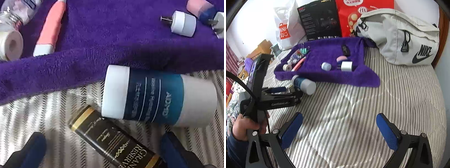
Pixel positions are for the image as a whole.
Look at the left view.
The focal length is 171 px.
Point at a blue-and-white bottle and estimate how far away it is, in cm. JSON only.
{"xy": [161, 98], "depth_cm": 9.5}
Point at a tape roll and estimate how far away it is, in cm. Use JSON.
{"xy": [2, 46], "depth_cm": 12.1}
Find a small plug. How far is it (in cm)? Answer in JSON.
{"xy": [183, 23], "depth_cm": 13.8}
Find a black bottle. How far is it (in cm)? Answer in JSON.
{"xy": [121, 148], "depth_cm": 10.4}
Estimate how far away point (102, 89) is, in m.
0.134
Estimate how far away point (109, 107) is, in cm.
10.1
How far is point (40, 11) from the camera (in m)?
0.173
